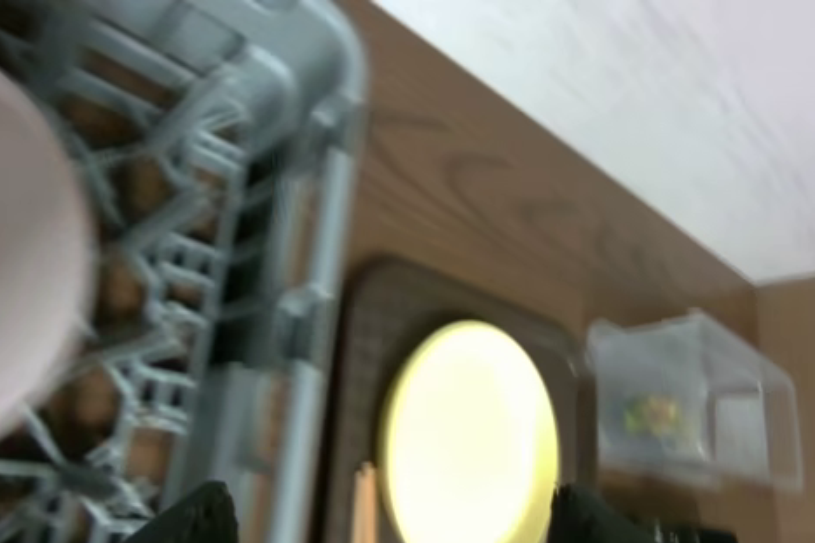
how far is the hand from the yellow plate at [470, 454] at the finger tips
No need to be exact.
0.34 m.
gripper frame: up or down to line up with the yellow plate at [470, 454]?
Down.
